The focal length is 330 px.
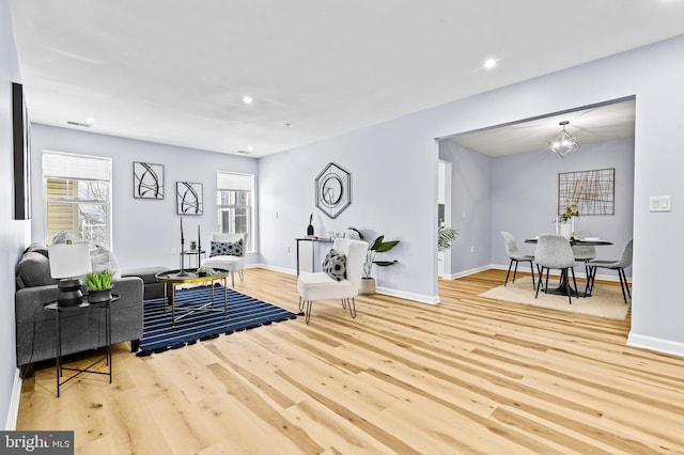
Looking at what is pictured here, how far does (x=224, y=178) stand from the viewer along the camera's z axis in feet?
23.8

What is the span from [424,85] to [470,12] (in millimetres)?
1274

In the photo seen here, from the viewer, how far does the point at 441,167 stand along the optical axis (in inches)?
247

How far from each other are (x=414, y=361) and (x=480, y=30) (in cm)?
263

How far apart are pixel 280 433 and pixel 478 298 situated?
3.67m

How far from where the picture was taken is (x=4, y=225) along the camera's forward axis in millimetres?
1830

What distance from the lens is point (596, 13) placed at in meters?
2.36

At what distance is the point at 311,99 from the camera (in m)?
4.07

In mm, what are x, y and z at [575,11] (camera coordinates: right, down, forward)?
(1637, -1517, 2330)

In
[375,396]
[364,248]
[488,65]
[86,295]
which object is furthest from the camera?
[364,248]

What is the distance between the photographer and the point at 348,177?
541cm

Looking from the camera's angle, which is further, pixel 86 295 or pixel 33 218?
pixel 33 218

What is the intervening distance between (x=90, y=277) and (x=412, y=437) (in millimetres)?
2341

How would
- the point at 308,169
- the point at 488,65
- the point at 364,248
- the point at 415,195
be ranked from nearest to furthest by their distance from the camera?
1. the point at 488,65
2. the point at 364,248
3. the point at 415,195
4. the point at 308,169

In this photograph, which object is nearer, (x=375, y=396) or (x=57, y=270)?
(x=375, y=396)

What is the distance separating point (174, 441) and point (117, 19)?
280cm

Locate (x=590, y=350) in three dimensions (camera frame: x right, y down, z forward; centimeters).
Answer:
(209, 104, 279)

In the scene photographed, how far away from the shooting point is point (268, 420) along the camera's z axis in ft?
6.06

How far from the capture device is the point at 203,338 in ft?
10.2

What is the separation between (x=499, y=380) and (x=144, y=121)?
5.39 metres

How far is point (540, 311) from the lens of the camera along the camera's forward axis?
400 centimetres

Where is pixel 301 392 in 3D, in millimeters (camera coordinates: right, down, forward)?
(-258, 1062, 2139)
